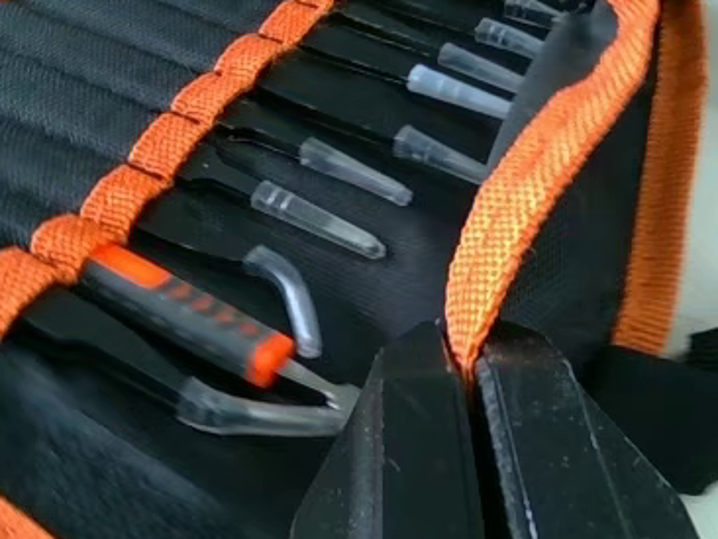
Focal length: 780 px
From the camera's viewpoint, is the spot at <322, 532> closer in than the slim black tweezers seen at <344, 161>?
yes
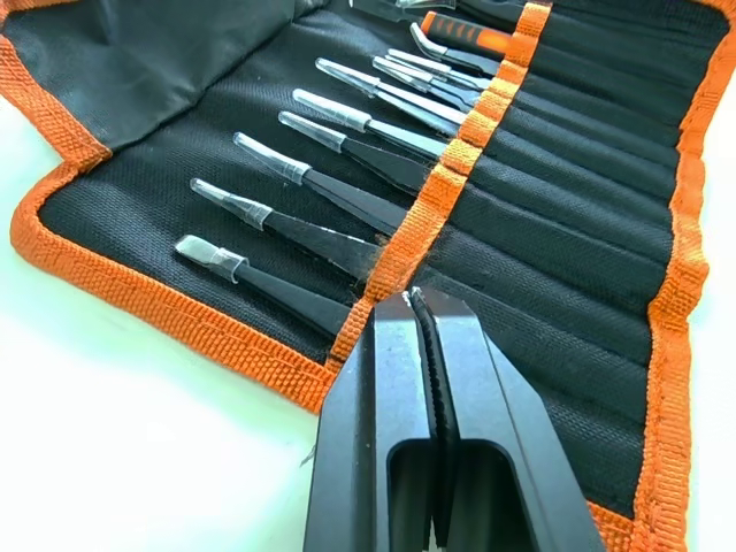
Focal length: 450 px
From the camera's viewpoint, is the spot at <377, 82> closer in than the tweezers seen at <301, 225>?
no
